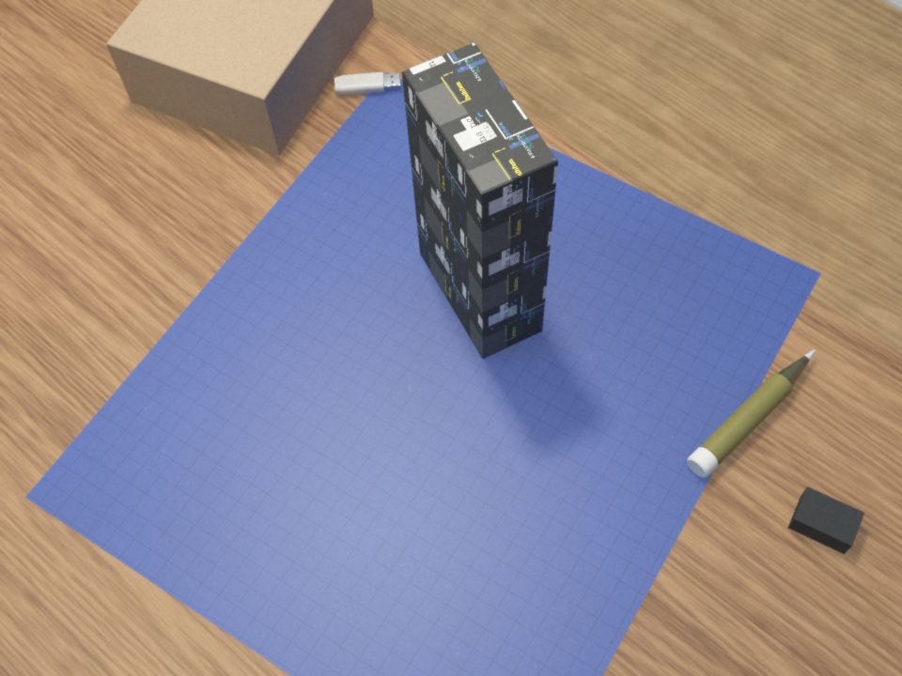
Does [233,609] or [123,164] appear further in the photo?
[123,164]

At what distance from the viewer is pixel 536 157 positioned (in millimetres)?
533

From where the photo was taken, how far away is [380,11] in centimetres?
168.4

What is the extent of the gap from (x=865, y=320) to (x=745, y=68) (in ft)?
1.480

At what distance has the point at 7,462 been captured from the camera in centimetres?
65.5

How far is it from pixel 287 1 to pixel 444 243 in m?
0.241

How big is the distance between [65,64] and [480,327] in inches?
16.06

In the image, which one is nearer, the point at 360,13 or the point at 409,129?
the point at 409,129

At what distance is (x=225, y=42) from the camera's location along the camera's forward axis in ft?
2.411

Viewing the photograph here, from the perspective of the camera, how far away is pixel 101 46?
2.691 feet

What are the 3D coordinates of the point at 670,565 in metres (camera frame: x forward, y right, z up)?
(0.612, 0.126, -0.131)

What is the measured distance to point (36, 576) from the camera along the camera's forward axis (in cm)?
62.0

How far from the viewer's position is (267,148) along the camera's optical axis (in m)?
0.761

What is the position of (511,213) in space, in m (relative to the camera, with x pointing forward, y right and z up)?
(0.552, 0.031, 0.065)

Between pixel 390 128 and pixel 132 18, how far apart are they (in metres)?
0.195

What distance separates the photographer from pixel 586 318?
69.1cm

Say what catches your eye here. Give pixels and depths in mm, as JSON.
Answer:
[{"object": "marker", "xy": [746, 418], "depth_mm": 637}, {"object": "block", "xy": [826, 520], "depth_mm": 606}]

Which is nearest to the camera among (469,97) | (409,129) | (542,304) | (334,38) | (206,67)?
(469,97)
